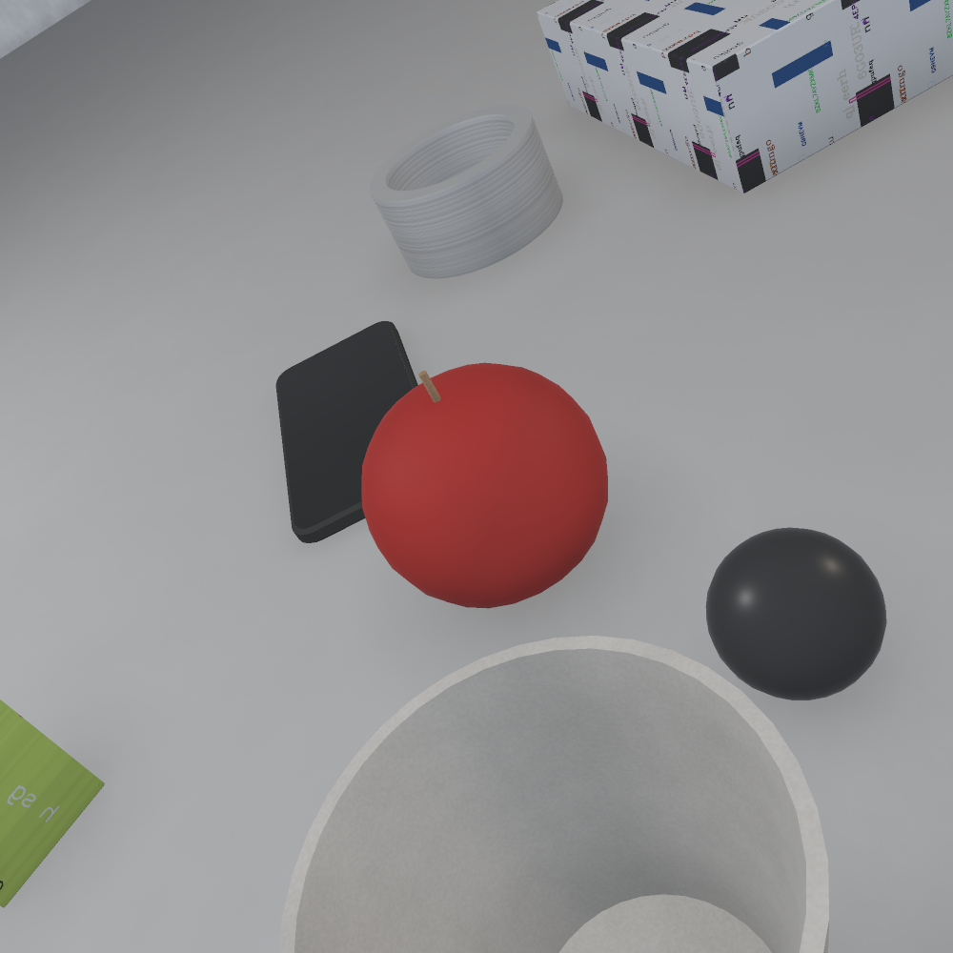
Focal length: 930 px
measured depth of the ball at pixel (796, 614) = 21.3 centimeters
measured depth of the point at (405, 757) = 18.3 centimeters
measured depth of the phone at pixel (336, 424) = 41.9 centimeters
measured depth of the point at (636, 897) = 21.6 centimeters
